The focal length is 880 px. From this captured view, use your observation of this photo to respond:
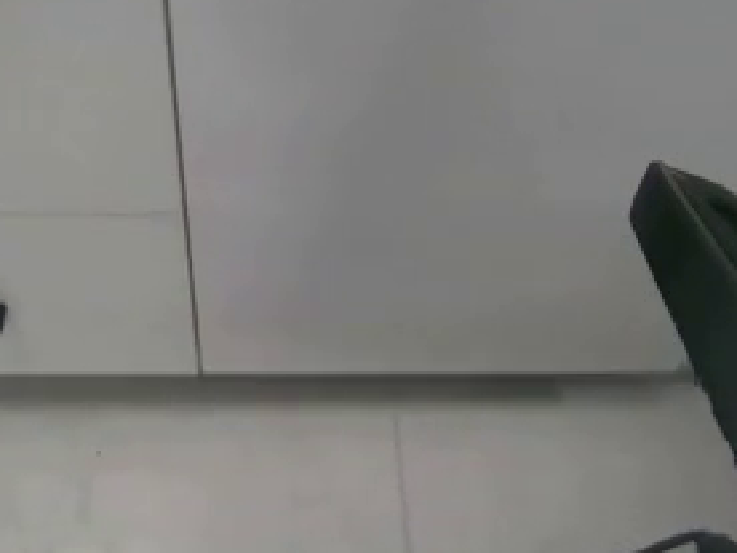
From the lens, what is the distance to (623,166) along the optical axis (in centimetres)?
53.1

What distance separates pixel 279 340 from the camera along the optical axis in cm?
66.4

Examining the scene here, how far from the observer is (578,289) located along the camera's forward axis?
2.124ft

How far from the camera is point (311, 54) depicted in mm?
428

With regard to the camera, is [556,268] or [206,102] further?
[556,268]

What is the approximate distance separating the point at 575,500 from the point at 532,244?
0.299 meters

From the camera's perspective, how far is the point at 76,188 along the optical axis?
0.493 meters

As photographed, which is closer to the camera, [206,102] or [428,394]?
[206,102]

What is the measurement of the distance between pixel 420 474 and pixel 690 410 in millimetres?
265

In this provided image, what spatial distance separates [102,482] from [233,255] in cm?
28.9

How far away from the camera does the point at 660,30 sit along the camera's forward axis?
0.444 metres

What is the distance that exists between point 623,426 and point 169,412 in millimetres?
410

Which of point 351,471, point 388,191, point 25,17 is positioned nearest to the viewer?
point 25,17

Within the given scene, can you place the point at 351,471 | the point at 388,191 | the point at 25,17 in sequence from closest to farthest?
the point at 25,17 < the point at 388,191 < the point at 351,471

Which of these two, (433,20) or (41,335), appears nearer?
(433,20)

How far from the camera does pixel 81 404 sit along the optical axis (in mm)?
765

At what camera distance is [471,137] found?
494 millimetres

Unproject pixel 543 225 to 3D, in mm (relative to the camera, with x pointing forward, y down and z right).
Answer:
(573, -32, 107)

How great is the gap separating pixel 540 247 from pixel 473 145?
0.121 metres

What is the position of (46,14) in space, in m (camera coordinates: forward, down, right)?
(0.388, -0.122, -0.150)

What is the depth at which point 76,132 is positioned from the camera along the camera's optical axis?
45.5cm

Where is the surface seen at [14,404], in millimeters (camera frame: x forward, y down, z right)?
(756, 116, -319)

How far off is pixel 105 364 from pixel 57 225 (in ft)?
0.601
